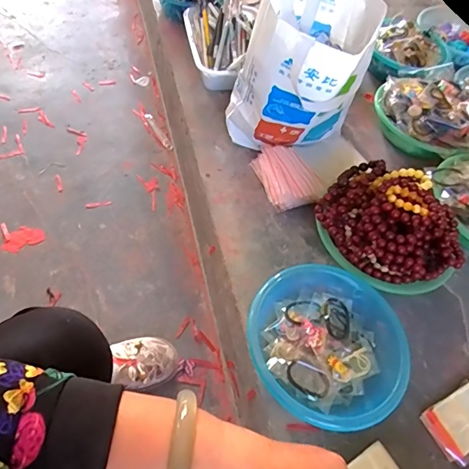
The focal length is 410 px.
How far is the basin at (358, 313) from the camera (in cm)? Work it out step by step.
Edge pixels: (328, 265), (328, 430)
Real size: about 25.0 cm
Apparent size = 430 - 265 = 165 px
Depth = focal length * real size / apparent size = 410 * 25.0 / 165 = 62.1 cm
